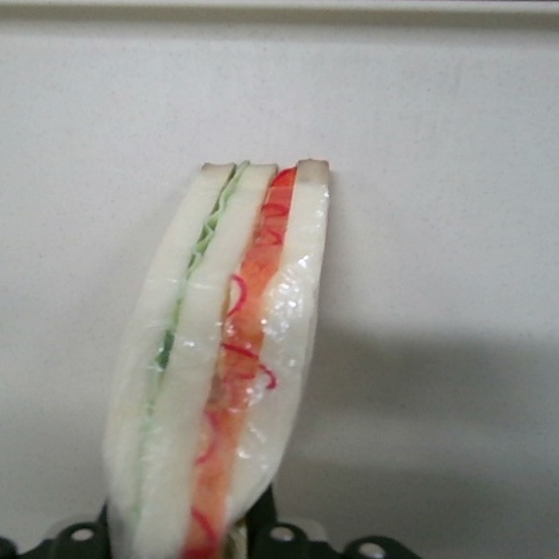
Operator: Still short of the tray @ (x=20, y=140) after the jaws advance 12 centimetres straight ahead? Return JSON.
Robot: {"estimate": false}
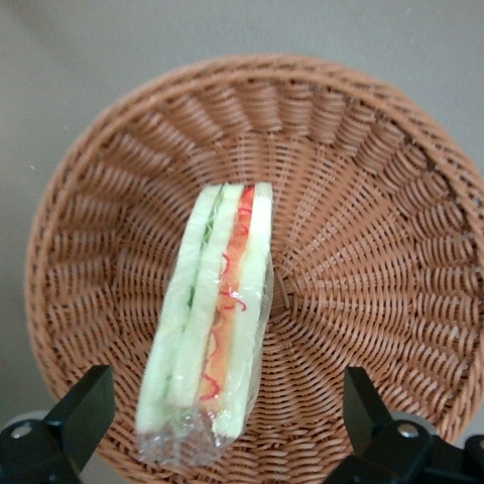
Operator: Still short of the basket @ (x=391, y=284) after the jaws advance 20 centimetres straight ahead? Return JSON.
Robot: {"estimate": false}
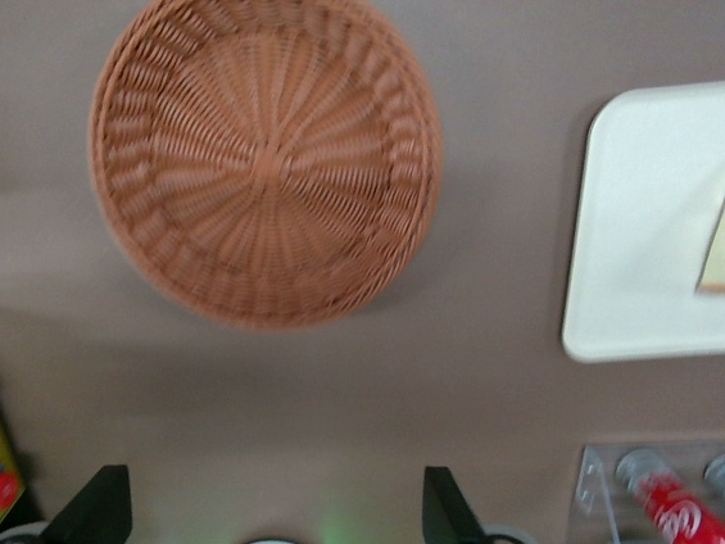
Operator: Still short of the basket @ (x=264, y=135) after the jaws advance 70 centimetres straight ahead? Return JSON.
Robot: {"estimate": false}
